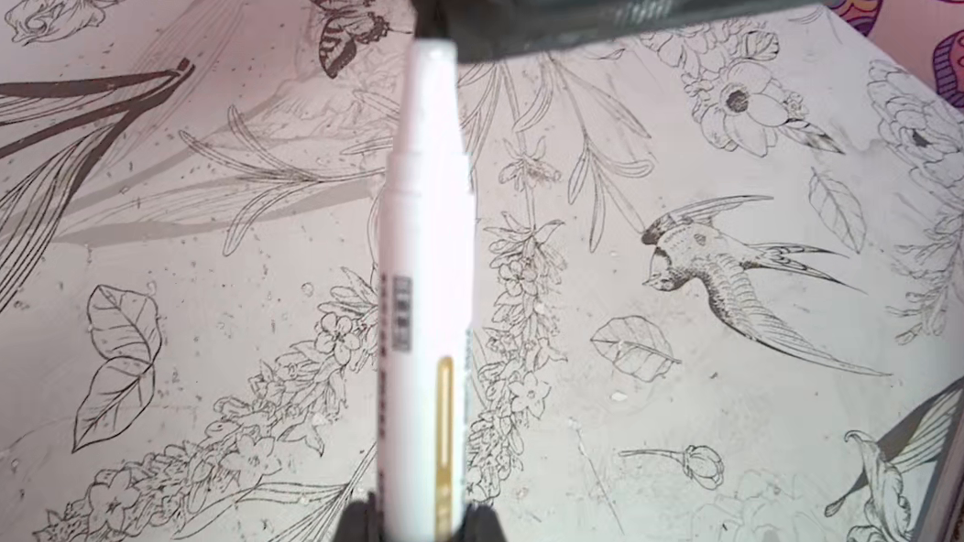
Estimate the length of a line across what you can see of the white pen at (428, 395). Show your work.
Actual span ~ 1.2 cm
Edge pixels: (378, 395), (466, 395)
Apparent span = 466 - 378 = 88 px
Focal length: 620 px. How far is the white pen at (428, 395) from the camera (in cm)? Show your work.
Distance = focal length * actual span / apparent span = 620 * 1.2 / 88 = 8.5 cm
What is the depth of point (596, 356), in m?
0.319
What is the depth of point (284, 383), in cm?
27.8
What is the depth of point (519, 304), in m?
0.323
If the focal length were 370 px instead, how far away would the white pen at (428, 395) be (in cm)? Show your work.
Distance = focal length * actual span / apparent span = 370 * 1.2 / 88 = 5.0 cm
